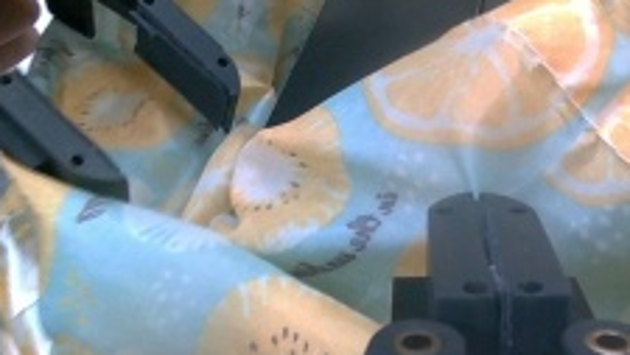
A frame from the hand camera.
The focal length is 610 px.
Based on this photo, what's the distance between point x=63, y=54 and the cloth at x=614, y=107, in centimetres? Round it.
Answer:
Close to 19cm.
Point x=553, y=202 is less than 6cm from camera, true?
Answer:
no
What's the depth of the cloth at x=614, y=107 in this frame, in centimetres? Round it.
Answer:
The cloth at x=614, y=107 sits about 10cm away.
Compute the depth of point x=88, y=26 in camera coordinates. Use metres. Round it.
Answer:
Roughly 0.22m from the viewpoint.
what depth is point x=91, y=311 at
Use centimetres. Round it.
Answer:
Approximately 13cm.
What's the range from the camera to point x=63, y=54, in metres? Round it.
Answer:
The depth is 0.23m.
